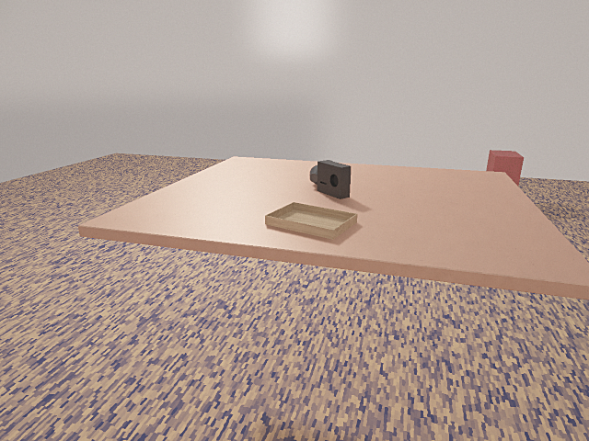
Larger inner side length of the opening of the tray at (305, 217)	18 cm
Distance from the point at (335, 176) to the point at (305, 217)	24 cm
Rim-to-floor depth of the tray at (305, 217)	2 cm
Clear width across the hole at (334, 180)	4 cm
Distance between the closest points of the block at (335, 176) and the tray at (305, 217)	16 cm
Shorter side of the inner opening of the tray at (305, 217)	13 cm
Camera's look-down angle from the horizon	20 degrees
